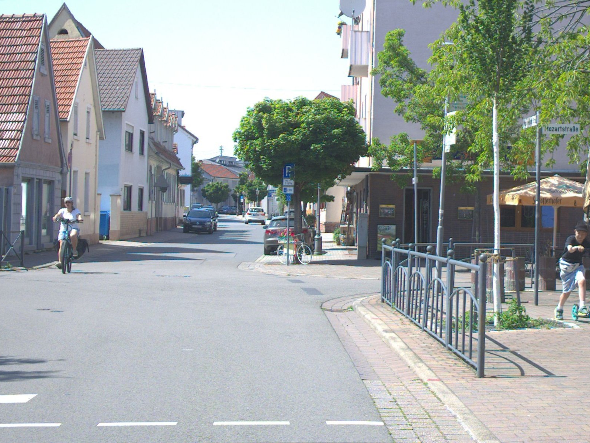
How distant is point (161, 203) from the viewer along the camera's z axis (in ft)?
224

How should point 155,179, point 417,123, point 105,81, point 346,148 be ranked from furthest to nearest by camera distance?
point 155,179, point 105,81, point 417,123, point 346,148

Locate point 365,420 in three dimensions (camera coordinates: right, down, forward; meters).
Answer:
(0.49, 1.36, 8.69)

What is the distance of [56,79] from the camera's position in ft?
135

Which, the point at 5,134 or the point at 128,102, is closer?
the point at 5,134

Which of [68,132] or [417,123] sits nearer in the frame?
[417,123]

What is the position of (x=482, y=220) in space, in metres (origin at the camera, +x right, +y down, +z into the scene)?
(5.99, -0.04, 40.32)

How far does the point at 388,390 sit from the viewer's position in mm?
10290

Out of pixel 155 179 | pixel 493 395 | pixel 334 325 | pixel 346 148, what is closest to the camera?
pixel 493 395

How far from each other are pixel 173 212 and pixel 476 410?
67.5 metres

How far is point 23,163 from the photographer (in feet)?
123

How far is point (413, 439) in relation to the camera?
26.0ft

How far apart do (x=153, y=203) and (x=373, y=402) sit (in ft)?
184

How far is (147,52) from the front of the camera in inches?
2410

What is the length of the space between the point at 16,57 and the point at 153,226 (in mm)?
25109

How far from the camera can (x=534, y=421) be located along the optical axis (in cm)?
864

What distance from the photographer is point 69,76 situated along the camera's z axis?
152 feet

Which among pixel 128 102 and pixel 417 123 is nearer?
pixel 417 123

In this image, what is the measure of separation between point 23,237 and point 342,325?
2232 centimetres

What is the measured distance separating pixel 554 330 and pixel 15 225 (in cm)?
2442

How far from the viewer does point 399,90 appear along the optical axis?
34395 millimetres

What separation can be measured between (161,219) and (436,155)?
3410cm

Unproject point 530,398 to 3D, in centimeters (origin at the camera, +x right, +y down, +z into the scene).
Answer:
(182, 136, 972)
